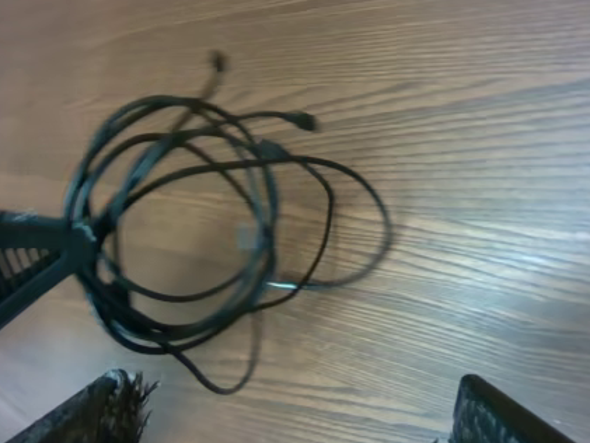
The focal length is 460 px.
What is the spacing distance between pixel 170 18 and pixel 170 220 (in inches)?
10.18

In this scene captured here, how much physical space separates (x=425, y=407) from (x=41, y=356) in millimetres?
565

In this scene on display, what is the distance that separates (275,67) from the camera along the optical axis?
0.490 meters

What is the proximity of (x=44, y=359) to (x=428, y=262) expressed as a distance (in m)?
0.581

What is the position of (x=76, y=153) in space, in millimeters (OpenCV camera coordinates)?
(-316, -98, 663)

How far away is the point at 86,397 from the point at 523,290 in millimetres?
346

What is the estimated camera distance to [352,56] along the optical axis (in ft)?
1.455

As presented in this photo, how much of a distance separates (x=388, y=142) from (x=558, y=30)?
6.17 inches

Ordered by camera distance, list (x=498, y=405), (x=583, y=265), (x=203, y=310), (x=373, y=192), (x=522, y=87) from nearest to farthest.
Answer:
1. (x=498, y=405)
2. (x=583, y=265)
3. (x=522, y=87)
4. (x=373, y=192)
5. (x=203, y=310)

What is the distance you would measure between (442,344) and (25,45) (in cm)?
79.2

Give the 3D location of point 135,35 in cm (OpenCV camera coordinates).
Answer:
(-21.4, -25.0, 61.6)

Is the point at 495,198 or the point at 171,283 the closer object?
the point at 495,198

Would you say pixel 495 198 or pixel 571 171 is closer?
pixel 571 171

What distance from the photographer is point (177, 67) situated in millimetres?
569

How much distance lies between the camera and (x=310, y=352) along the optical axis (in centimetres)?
44.0

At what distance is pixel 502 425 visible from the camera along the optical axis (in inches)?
2.86

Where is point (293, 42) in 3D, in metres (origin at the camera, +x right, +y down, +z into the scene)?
(-0.001, -0.188, 0.481)

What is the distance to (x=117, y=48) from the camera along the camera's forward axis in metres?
0.634

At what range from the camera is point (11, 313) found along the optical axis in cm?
21.3

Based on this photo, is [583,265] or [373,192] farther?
[373,192]

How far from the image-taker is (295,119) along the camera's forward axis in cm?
47.1

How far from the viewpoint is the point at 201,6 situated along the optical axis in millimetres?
556

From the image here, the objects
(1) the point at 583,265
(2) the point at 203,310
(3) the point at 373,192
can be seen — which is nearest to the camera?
(1) the point at 583,265
